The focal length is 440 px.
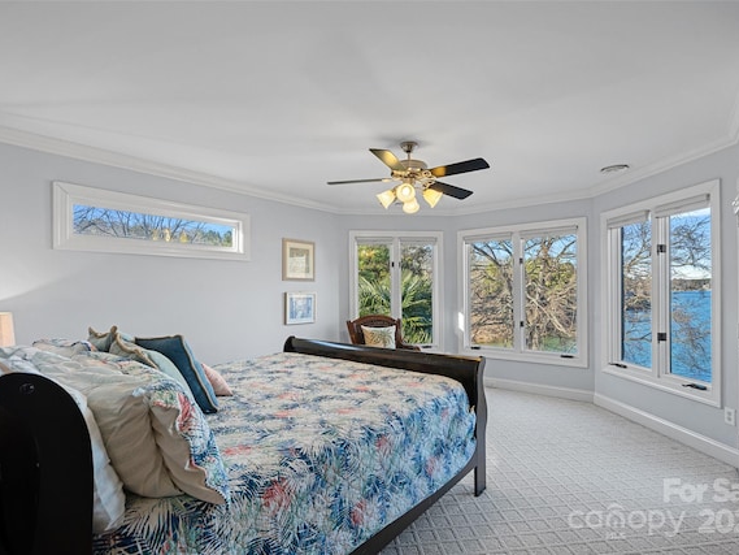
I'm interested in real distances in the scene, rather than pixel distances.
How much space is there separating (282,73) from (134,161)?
2.13 meters

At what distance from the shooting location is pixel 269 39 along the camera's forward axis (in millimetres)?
1983

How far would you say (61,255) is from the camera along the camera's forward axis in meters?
3.36

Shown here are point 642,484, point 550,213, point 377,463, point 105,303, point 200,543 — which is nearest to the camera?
point 200,543

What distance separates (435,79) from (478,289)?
3.93m

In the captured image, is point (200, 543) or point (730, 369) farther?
point (730, 369)

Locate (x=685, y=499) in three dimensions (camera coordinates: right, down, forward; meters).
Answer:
(1.96, 1.38, 2.67)

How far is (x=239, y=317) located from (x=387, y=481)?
305 centimetres

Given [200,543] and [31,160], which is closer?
[200,543]

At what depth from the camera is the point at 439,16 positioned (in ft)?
5.87

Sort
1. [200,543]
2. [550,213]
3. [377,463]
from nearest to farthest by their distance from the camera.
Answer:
[200,543]
[377,463]
[550,213]

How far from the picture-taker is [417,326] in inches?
237

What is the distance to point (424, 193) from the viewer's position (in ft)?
10.9

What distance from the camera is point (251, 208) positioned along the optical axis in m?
4.81

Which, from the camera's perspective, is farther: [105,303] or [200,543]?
[105,303]

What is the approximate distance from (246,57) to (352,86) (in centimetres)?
57

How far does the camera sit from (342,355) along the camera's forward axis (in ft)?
11.6

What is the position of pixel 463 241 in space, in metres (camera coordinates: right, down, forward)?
(1.27, -0.49, 5.92)

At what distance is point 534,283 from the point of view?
17.8 ft

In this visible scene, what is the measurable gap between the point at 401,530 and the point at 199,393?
1.19 meters

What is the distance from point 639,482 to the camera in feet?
9.53

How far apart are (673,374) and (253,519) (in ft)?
12.6

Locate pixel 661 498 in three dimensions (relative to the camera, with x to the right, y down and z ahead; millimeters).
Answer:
(1819, 1372, 2687)
